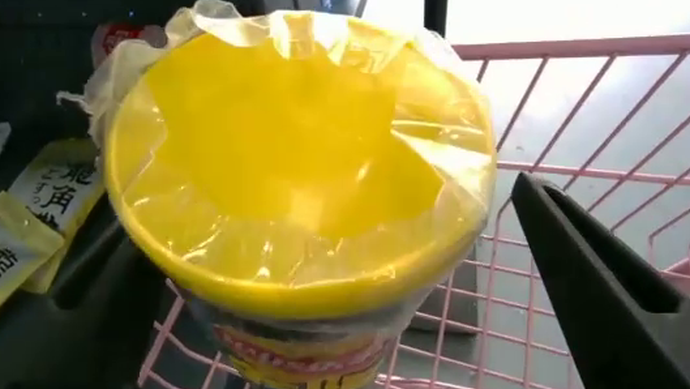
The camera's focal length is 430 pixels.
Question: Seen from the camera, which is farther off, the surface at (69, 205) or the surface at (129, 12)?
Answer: The surface at (69, 205)

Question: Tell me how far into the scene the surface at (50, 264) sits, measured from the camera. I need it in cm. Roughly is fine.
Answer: About 42 centimeters

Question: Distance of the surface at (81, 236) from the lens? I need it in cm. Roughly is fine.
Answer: About 44 centimeters

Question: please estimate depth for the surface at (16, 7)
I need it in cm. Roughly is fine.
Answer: About 37 centimeters

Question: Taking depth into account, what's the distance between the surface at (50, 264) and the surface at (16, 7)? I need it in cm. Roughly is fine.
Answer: About 24 centimeters

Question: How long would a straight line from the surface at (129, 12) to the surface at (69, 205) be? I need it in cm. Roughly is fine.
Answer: About 23 centimeters

